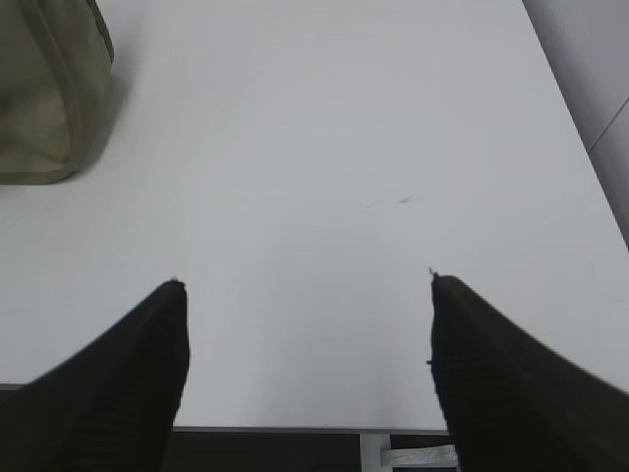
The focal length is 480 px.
Need the left-right offset of the bag @ column 44, row 88 wrt the fingertips. Answer: Roughly 207 mm to the left.
what depth is the bag @ column 44, row 88 at Answer: 387 mm from the camera.
